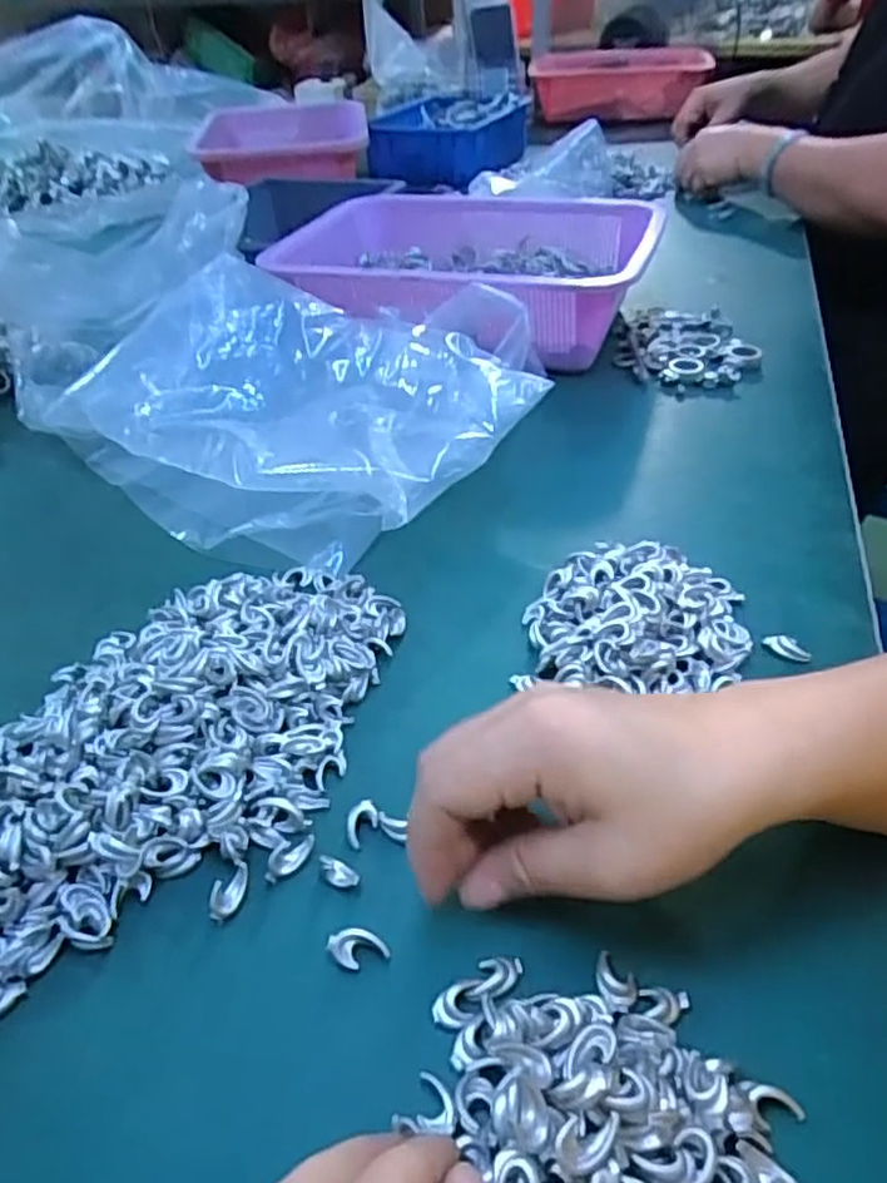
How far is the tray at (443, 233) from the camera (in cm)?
69.5
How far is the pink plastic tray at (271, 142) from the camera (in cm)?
109.8
